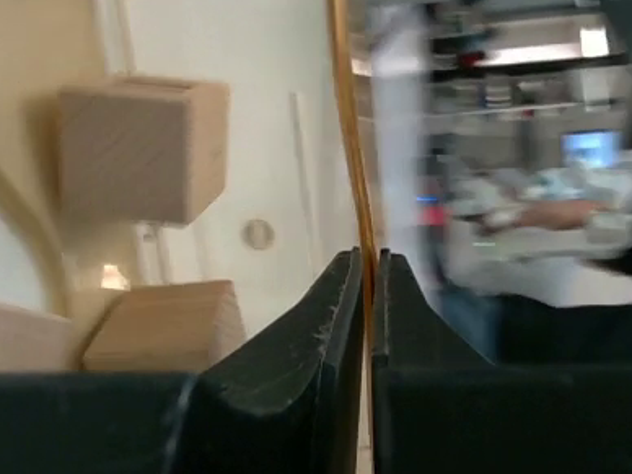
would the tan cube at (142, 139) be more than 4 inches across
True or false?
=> false
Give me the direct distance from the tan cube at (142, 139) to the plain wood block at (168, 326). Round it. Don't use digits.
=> two inches
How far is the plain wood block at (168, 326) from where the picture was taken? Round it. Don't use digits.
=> six inches
